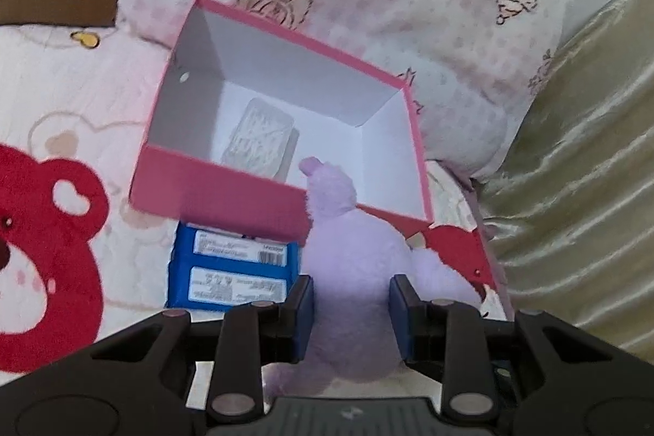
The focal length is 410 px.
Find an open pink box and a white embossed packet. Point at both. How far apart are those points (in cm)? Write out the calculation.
Open pink box: pixel (215, 188), depth ≈ 31.7 cm
White embossed packet: pixel (257, 139), depth ≈ 42.7 cm
Offset across the image ≈ 5.4 cm
Depth offset = 42.7 - 31.7 = 11.0 cm
Total distance = √(offset across the image² + depth offset²) = √(5.4² + 11.0²) = 12.3 cm
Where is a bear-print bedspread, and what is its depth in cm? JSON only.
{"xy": [6, 238], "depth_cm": 24.9}
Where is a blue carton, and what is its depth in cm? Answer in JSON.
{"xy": [230, 269], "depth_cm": 35.3}
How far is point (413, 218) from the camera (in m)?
0.387
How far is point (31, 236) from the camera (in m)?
0.267
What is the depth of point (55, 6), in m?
0.337
